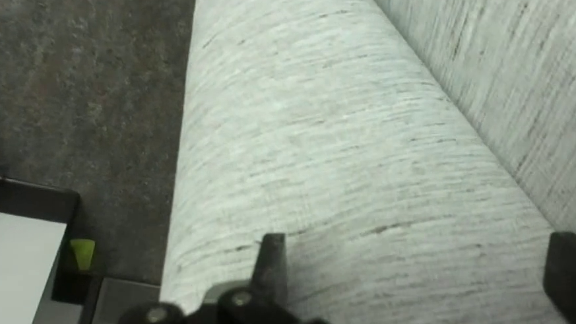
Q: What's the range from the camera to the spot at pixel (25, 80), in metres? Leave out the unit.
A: 1.55
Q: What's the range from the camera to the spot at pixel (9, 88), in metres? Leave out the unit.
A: 1.57
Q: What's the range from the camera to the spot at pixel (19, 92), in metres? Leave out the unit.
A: 1.58
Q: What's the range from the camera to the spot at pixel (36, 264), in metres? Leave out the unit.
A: 1.56
